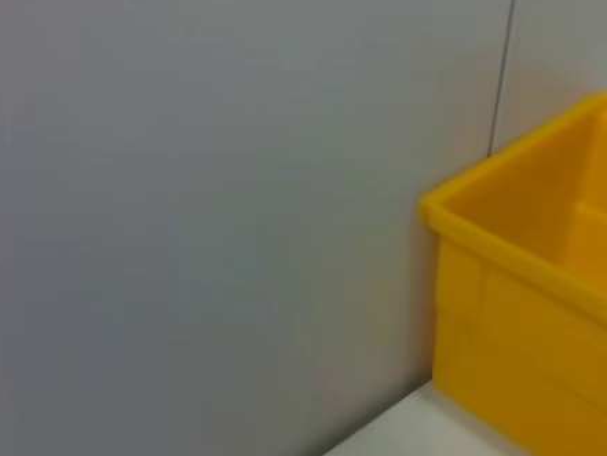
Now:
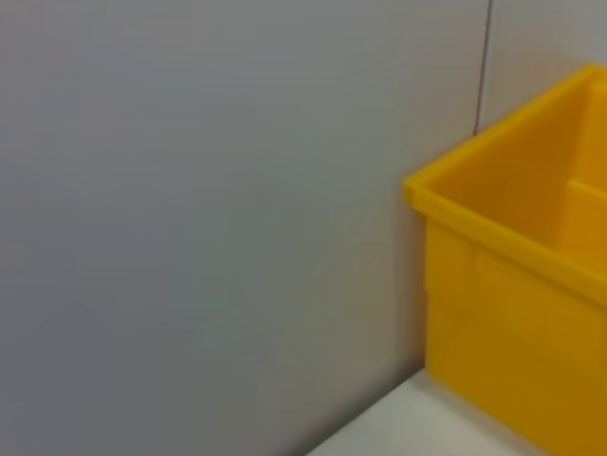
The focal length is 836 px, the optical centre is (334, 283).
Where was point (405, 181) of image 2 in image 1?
[421, 199]
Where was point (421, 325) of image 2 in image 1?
[430, 339]
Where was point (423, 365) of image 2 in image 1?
[430, 377]
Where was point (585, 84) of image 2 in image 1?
[595, 112]
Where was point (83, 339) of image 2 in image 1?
[114, 342]
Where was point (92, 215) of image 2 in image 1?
[131, 224]
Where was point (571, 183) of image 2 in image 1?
[579, 206]
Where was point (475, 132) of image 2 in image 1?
[489, 155]
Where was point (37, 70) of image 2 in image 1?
[91, 87]
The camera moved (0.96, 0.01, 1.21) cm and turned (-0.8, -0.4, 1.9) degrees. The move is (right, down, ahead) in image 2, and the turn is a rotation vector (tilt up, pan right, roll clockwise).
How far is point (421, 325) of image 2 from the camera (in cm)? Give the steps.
In image 1: (430, 339)
Lens distortion: small
Without the rotation = (430, 339) rotated by (0.8, 0.4, -1.9) degrees = (437, 324)
Disparity in x = 437 − 421 = 16 px
Pixels from centre = 437 − 334 = 103 px
Depth = (focal length × move right − pixels from centre × move ahead) / disparity = (836 × 0.96 − 103 × 1.21) / 16 = (802.56 − 124.63) / 16 = 677.93 / 16 = 42.4 cm
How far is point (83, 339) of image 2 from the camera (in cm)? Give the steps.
In image 1: (114, 342)
Lens distortion: small
Without the rotation = (114, 342) rotated by (0.8, 0.4, -1.9) degrees = (122, 337)
Disparity in x = 122 − 83 = 39 px
Pixels from centre = 122 − 334 = -212 px
Depth = (focal length × move right − pixels from centre × move ahead) / disparity = (836 × 0.96 − (-212) × 1.21) / 39 = (802.56 − (-256.52)) / 39 = 1059.08 / 39 = 27.2 cm
